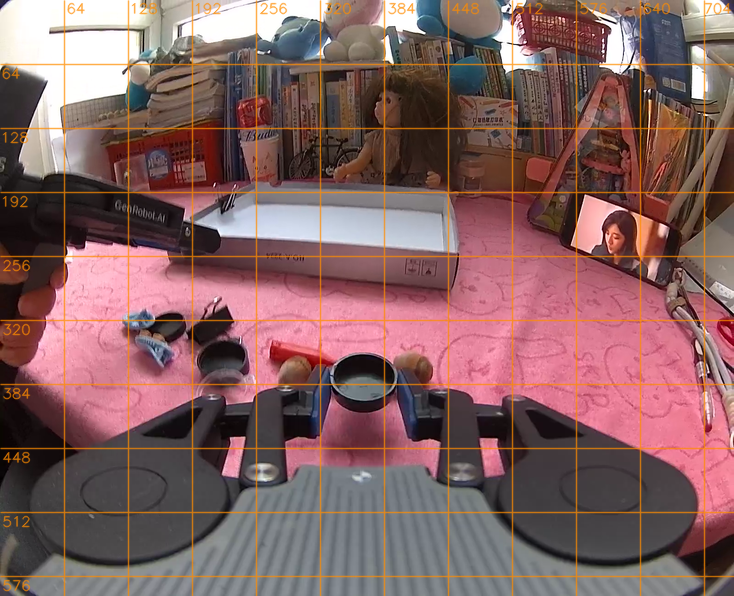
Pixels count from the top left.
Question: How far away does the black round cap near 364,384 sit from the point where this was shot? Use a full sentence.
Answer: The distance from the camera to the black round cap near 364,384 is 15.3 cm.

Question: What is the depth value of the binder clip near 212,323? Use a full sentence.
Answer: The binder clip near 212,323 lies at roughly 23.1 cm from the camera.

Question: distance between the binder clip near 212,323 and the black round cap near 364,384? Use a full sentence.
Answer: Measured point to point, the binder clip near 212,323 and the black round cap near 364,384 are 13.6 cm apart.

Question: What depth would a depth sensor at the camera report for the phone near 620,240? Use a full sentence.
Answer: The camera depth at the phone near 620,240 is 33.8 cm.

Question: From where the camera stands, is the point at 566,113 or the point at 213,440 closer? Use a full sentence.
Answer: Checking the point at 566,113 against the point at 213,440, the one with less depth is the point at 213,440.

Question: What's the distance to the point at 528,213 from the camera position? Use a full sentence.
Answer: The z-distance from the camera to the point at 528,213 is 44.5 cm.

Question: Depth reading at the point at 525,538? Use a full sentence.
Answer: The point at 525,538 appears at a camera distance of 3.8 cm.

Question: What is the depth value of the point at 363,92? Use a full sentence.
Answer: The camera depth at the point at 363,92 is 60.1 cm.

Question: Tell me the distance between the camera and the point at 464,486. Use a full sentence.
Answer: The camera sees the point at 464,486 at a depth of 5.4 cm.

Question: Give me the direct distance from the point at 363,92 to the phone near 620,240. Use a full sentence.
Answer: The 3D distance between the point at 363,92 and the phone near 620,240 comes to 53.3 cm.

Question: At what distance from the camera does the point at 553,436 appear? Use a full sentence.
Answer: The estimated depth of the point at 553,436 from the camera is 6.9 cm.

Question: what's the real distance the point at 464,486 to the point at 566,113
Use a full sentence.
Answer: In the real scene, the point at 464,486 and the point at 566,113 are separated by 71.9 cm, point to point.

